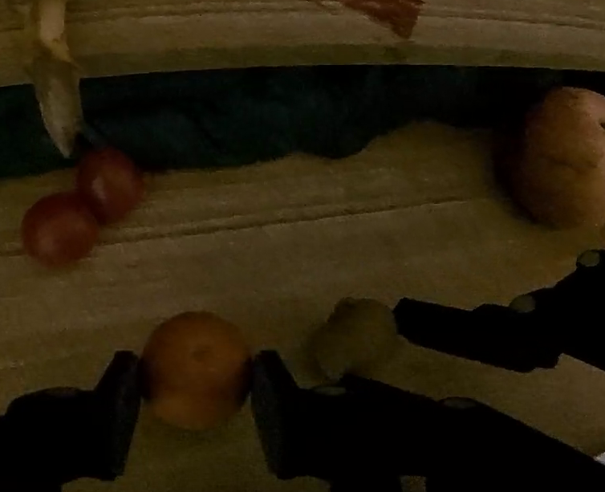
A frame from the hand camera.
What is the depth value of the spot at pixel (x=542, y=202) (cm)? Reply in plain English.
The camera is separated from the spot at pixel (x=542, y=202) by 24.4 cm.

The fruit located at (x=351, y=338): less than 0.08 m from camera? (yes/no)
No

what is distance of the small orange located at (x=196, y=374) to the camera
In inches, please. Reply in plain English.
In camera coordinates, the small orange located at (x=196, y=374) has a depth of 5.9 in.

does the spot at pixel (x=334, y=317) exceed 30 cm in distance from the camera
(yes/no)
No

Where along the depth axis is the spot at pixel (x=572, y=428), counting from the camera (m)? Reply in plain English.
From the lens, the spot at pixel (x=572, y=428) is about 0.228 m away.

